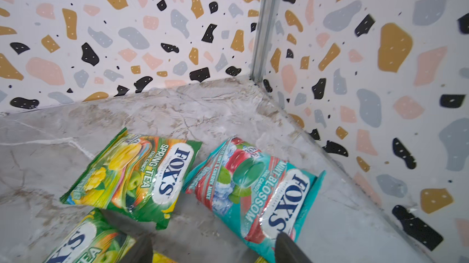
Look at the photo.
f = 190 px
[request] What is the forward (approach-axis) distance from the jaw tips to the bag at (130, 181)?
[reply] Around 12.6 cm to go.
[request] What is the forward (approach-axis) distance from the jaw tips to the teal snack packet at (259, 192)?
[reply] Around 11.1 cm to go.
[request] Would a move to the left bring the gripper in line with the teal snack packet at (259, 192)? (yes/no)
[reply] no
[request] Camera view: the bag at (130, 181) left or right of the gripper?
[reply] Should be left.
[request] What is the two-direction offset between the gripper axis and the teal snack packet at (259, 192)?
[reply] It's 5.4 cm to the right and 6.8 cm down in the gripper's frame.
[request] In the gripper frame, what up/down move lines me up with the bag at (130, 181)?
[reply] In the tool frame, the vertical correction needed to align with the bag at (130, 181) is 6.5 cm down.
